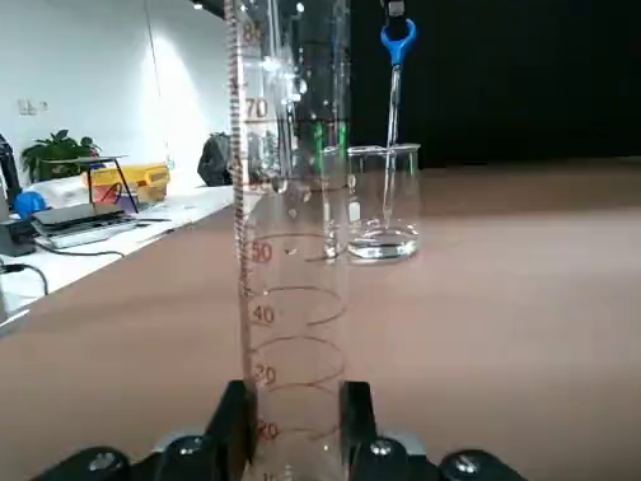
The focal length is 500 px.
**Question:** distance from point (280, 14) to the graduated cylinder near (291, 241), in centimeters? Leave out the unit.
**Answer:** 5.1

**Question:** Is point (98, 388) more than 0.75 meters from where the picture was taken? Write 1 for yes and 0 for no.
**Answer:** 0

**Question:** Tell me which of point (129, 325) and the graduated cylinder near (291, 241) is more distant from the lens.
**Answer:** point (129, 325)

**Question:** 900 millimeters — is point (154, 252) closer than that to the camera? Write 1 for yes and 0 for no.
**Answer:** 1

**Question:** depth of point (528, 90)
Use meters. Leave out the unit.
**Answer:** 1.399

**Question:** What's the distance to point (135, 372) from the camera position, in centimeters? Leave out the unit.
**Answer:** 33.1

